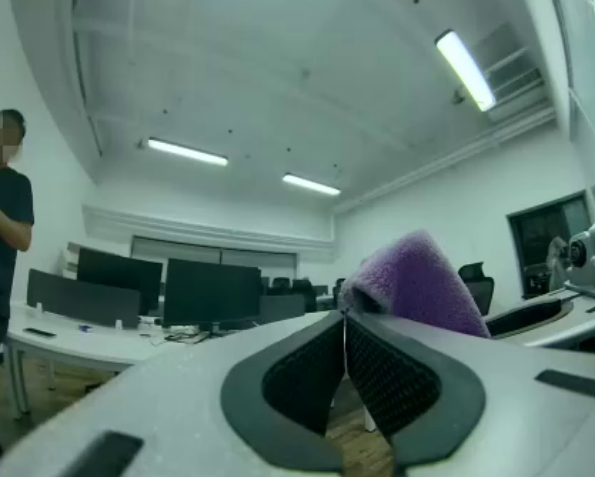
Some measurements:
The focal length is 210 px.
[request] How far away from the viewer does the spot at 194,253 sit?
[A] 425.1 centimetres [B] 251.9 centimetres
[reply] A
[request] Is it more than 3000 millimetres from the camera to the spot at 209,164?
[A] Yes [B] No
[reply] A
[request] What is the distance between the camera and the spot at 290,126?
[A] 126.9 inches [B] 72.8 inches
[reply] A
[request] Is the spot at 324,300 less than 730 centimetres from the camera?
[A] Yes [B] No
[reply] A
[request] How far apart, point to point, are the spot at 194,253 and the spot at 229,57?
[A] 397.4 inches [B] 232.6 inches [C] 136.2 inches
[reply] C
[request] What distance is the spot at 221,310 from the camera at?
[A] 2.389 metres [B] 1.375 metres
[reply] B
